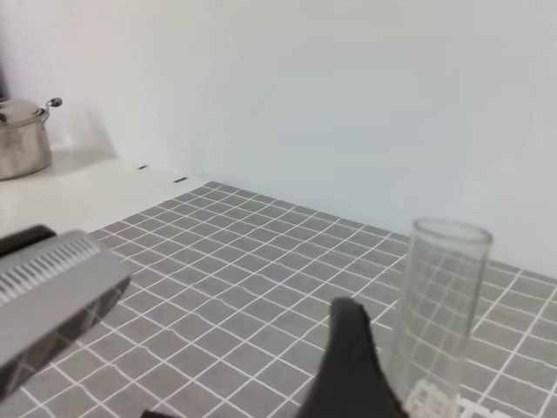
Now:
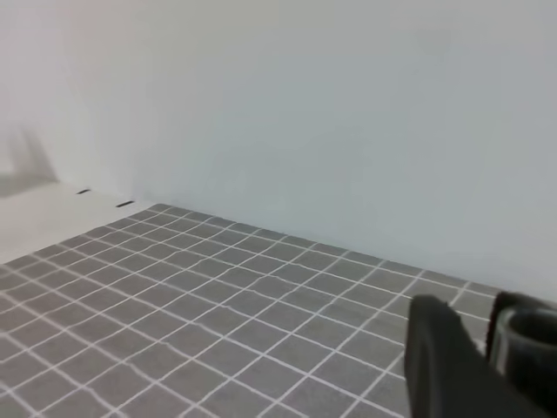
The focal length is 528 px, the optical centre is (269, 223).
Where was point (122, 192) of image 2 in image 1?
[175, 169]
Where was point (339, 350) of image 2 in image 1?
[360, 294]
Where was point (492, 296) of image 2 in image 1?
[467, 261]
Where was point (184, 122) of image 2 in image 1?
[237, 119]
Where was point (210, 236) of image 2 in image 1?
[257, 210]
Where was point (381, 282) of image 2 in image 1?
[389, 249]
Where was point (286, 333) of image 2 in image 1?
[323, 282]
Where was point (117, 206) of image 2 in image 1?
[174, 182]
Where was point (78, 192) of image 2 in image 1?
[138, 168]
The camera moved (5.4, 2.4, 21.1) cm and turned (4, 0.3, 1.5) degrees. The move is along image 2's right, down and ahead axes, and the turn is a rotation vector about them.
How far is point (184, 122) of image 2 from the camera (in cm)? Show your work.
Same point in image 1: (237, 119)
Lens distortion: small
Corrected for the turn = (237, 119) rotated by (-4, -0.3, -1.5) degrees = (232, 158)
Shift in x = 232 - 184 = 48 px
Pixels from centre = 232 - 269 = -37 px
Depth = (focal length * move right - pixels from centre * move ahead) / shift = (528 * 5.4 - (-37) * 21.1) / 48 = (2851.2 - (-780.7)) / 48 = 3631.9 / 48 = 75.7 cm
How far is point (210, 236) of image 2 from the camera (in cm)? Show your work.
Same point in image 1: (257, 210)
Lens distortion: small
Corrected for the turn = (257, 210) rotated by (-4, -0.3, -1.5) degrees = (254, 247)
Shift in x = 254 - 210 = 44 px
Pixels from centre = 254 - 269 = -15 px
Depth = (focal length * move right - pixels from centre * move ahead) / shift = (528 * 5.4 - (-15) * 21.1) / 44 = (2851.2 - (-316.5)) / 44 = 3167.7 / 44 = 72.0 cm
